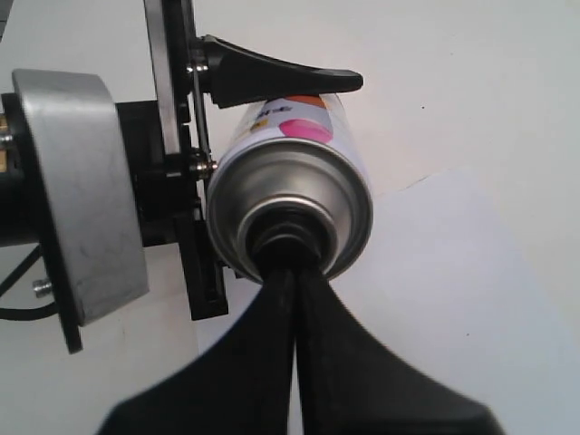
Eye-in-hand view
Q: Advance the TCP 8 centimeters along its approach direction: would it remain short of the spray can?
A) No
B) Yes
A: A
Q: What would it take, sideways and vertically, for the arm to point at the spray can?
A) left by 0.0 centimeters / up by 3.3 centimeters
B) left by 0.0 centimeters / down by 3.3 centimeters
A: A
